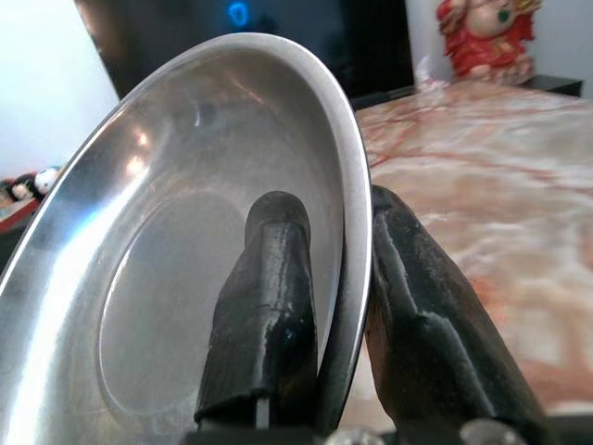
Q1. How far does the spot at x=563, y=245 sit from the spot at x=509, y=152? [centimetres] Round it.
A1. About 20 cm

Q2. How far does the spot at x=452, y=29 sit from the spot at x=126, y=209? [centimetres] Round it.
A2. About 136 cm

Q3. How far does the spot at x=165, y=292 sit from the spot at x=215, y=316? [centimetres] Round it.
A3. About 10 cm

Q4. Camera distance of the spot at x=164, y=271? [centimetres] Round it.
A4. About 17 cm

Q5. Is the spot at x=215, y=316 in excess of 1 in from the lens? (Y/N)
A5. Y

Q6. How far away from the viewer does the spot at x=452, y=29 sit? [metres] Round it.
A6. About 1.23 m

